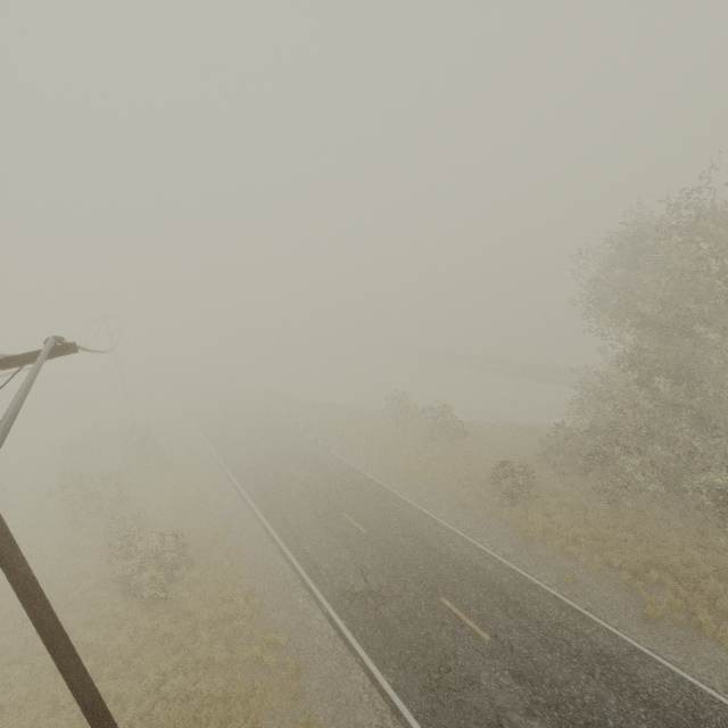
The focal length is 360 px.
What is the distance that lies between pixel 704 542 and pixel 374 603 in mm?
14944

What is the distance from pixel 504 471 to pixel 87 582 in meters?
21.3

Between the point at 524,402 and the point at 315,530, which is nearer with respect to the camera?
the point at 315,530

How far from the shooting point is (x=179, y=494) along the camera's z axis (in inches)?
952

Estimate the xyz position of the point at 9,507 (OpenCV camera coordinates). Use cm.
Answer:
(-2341, 951, 2405)

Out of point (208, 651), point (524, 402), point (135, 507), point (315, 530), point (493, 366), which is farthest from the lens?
point (493, 366)

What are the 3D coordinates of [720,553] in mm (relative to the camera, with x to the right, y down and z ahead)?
(15392, 8175, 15711)

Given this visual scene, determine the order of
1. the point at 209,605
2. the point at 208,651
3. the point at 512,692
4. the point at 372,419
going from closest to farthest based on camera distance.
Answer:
the point at 512,692, the point at 208,651, the point at 209,605, the point at 372,419

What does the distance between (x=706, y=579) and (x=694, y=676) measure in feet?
14.5

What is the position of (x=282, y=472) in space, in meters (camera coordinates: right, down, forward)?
(-5.73, 7.65, 25.64)

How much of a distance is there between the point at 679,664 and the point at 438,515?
1026cm

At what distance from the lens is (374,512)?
794 inches

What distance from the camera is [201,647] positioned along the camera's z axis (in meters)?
13.0

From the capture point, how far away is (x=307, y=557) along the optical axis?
56.6ft

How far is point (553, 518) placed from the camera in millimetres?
18391

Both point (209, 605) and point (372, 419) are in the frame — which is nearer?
point (209, 605)

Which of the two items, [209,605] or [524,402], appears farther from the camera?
[524,402]

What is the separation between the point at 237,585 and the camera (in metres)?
16.2

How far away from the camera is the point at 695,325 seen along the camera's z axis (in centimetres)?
1321

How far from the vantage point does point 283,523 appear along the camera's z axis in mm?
19984
